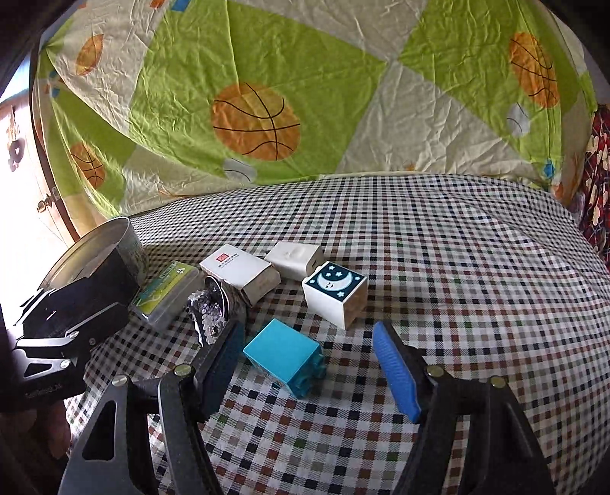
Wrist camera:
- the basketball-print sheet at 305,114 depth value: 32.4 centimeters.
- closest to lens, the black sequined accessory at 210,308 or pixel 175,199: The black sequined accessory at 210,308.
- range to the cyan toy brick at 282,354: 12.8 centimeters.
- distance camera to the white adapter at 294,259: 21.2 centimeters.
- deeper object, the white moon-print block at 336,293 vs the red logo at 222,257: The red logo.
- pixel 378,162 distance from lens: 37.4 centimeters.
